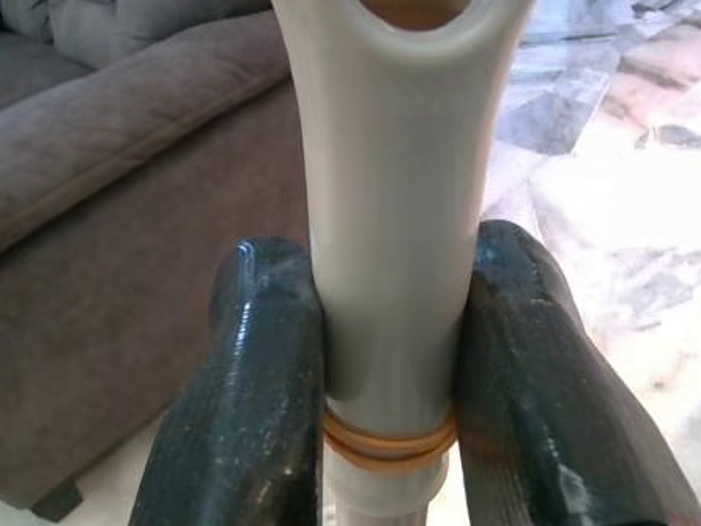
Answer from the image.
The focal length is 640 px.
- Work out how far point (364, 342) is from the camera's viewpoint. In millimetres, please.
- 82mm.
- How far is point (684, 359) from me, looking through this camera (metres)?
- 0.932m.
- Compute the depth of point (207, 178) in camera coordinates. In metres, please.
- 0.831m.
